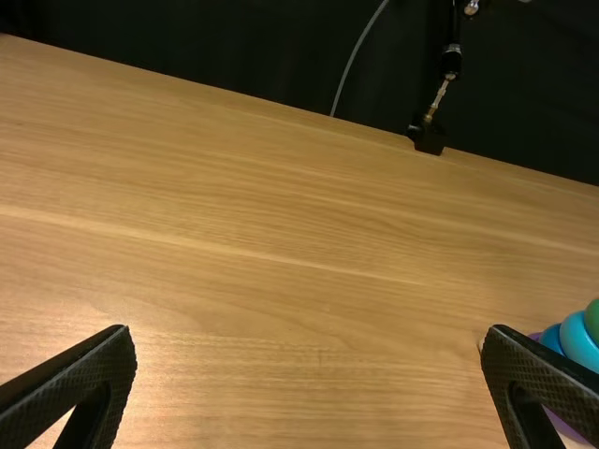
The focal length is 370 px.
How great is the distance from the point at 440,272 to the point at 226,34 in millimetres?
496

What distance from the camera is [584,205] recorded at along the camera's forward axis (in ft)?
1.994

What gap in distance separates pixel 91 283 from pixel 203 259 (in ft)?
0.263

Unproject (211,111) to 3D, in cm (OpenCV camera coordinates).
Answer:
(-12.5, -15.2, 49.9)

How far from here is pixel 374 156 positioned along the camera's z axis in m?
0.528

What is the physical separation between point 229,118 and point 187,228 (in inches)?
9.22

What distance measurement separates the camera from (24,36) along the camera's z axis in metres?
0.588

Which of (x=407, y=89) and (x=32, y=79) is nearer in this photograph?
(x=32, y=79)

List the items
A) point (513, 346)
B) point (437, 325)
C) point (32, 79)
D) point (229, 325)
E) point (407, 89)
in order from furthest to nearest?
1. point (407, 89)
2. point (32, 79)
3. point (437, 325)
4. point (229, 325)
5. point (513, 346)

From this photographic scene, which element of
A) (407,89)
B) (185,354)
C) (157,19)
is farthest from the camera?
(407,89)

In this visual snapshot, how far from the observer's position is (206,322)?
250mm

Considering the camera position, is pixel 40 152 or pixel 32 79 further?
pixel 32 79

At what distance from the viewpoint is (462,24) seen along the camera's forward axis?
24.10 inches

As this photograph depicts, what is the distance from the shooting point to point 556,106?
694 mm

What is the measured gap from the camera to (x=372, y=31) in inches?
23.29

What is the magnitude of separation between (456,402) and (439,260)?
155 mm

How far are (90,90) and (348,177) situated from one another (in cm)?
34.1

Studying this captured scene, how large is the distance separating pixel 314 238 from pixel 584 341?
21.4 centimetres

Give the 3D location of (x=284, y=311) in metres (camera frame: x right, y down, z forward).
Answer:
(-0.014, 0.067, 0.275)

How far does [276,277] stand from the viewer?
0.300 metres

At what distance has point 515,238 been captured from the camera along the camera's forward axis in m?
0.454

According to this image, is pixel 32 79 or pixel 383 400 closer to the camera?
pixel 383 400

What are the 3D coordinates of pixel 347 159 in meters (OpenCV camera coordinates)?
(0.061, -0.086, 0.497)
